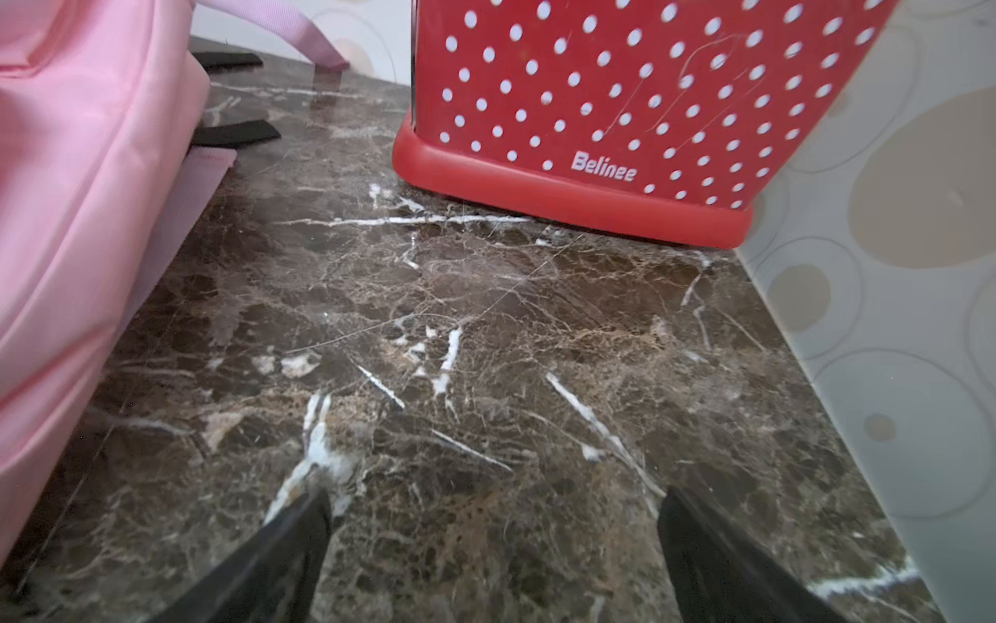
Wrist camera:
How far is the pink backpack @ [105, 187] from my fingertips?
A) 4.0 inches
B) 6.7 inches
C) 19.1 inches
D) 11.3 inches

B) 6.7 inches

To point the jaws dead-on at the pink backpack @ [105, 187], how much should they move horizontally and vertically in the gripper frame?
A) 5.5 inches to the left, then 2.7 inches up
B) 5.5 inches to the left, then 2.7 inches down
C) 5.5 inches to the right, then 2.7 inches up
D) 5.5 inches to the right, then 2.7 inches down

A) 5.5 inches to the left, then 2.7 inches up

